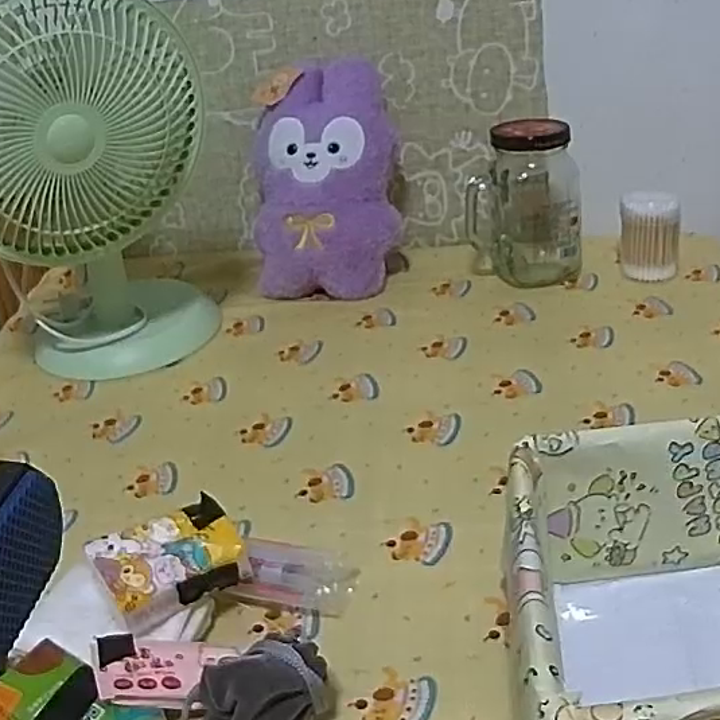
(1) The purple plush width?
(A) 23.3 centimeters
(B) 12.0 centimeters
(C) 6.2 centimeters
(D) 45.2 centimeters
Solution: B
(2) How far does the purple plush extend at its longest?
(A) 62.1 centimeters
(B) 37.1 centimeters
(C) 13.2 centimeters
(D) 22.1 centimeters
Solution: D
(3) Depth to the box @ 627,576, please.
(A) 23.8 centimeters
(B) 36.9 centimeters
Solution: B
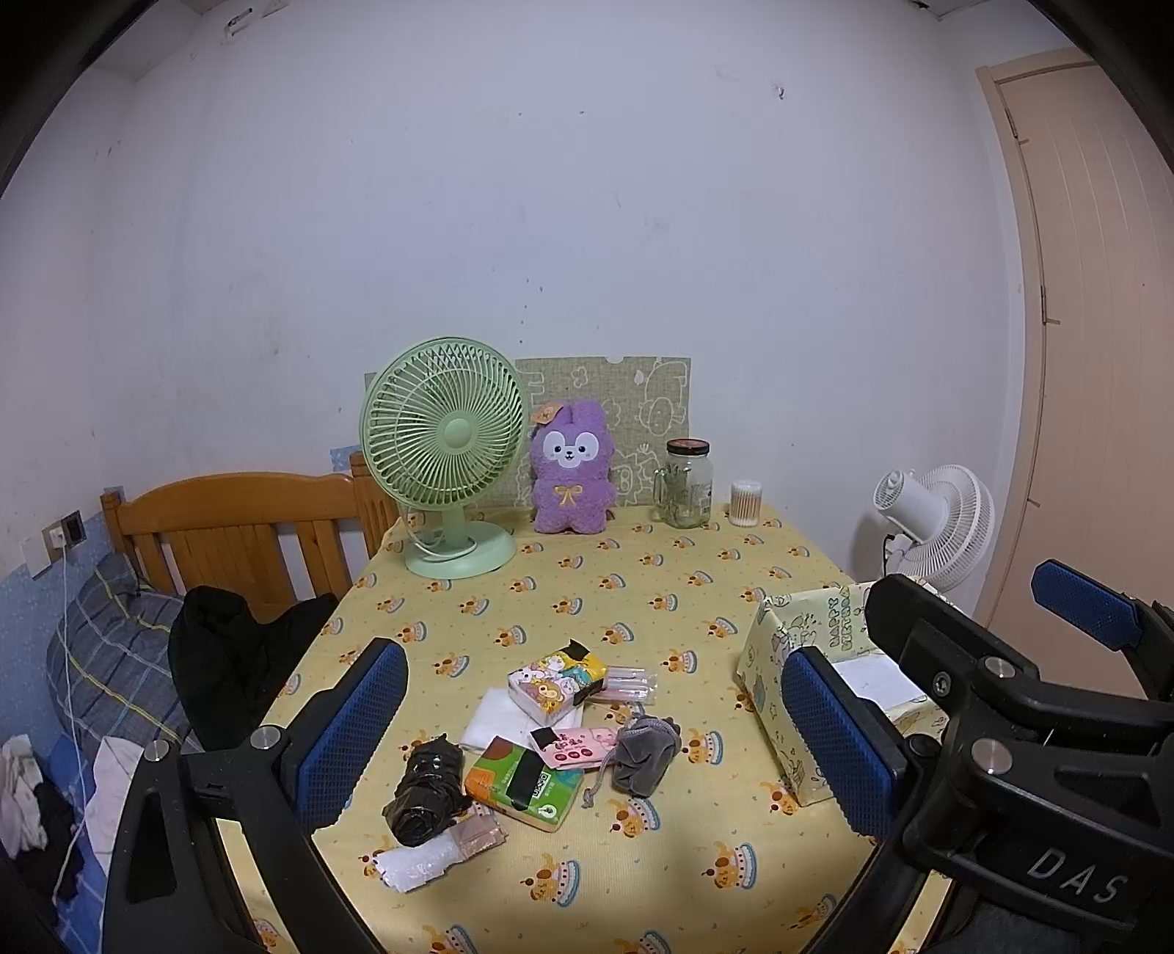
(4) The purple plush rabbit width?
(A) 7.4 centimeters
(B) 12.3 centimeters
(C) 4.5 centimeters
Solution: B
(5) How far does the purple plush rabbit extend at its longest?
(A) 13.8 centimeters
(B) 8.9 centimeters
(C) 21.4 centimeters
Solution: C
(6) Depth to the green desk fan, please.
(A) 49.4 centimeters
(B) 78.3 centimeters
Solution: A
